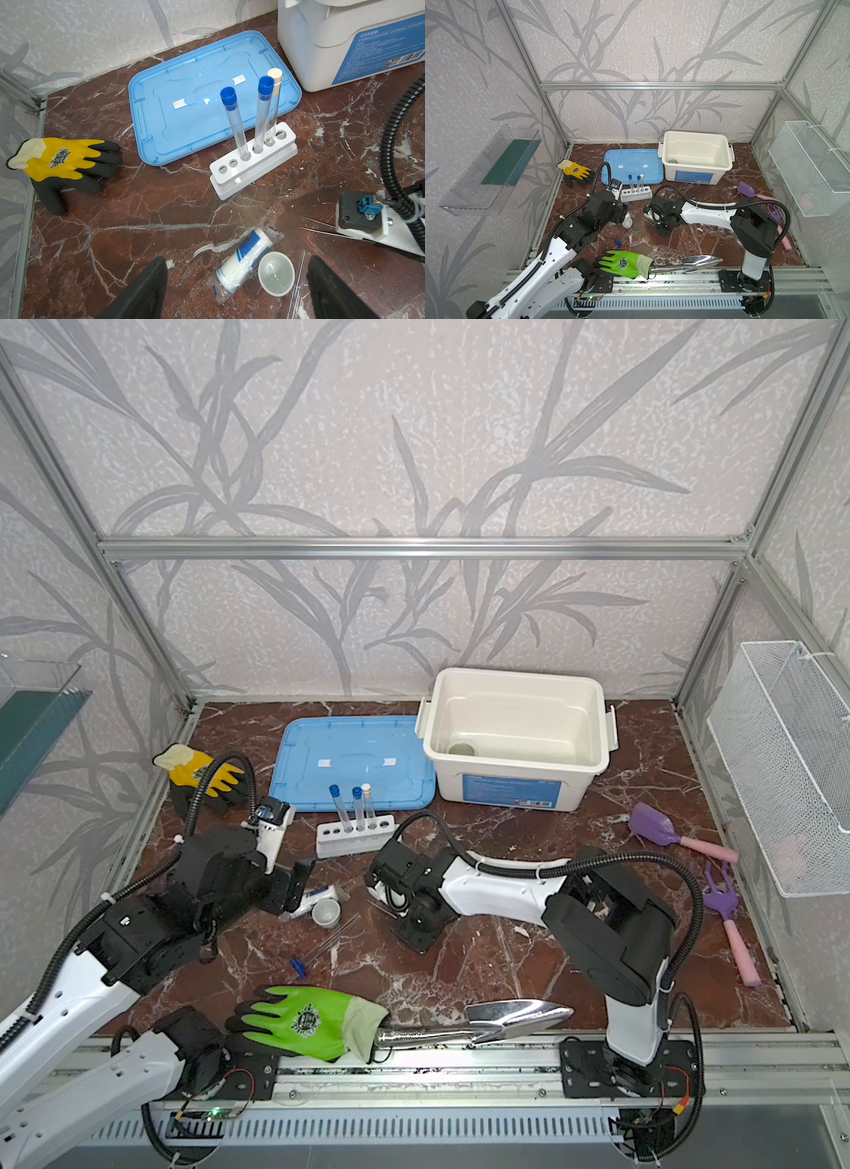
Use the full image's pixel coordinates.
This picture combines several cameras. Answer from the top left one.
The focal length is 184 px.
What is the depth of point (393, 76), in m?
0.374
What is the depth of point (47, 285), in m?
0.288
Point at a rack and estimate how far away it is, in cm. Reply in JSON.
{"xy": [254, 167], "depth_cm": 28.6}
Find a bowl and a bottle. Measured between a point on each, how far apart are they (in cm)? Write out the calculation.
Bowl: at (276, 273), depth ≈ 23.5 cm
Bottle: at (245, 255), depth ≈ 24.5 cm
Difference in the image plane ≈ 4.3 cm
Depth difference = 24.5 − 23.5 = 1.0 cm
Total distance = √(difference in the image plane² + depth difference²) = √(4.3² + 1.0²) = 4.4 cm
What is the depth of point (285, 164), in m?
0.324
